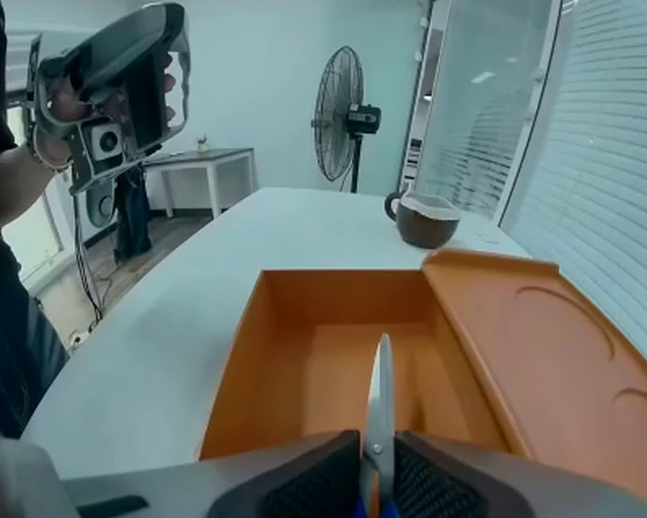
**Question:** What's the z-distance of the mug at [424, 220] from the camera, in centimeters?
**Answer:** Around 34.1 centimeters

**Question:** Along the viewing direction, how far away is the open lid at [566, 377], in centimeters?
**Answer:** Around 7.5 centimeters

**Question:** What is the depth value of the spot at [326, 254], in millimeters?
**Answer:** Around 337 millimeters

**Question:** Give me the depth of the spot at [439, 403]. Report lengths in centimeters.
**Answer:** Around 13.3 centimeters

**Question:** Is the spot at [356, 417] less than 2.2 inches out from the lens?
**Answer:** No

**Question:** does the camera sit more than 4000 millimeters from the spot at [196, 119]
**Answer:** No

